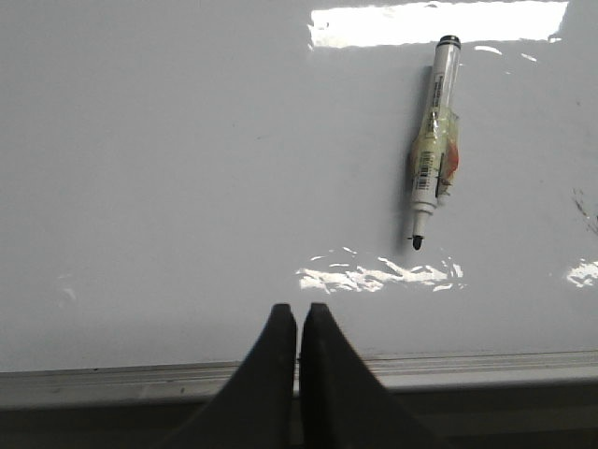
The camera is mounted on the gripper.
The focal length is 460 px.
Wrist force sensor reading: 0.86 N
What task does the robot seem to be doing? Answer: Reaching for a marker.
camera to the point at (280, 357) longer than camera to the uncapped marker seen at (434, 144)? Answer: No.
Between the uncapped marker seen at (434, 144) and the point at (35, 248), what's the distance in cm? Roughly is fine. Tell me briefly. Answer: Estimated: 24 centimetres.
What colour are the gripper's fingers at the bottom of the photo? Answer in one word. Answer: Black
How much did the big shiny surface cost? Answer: Can't tell from the photo.
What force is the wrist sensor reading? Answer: The wrist force sensor reads 0.86 N.
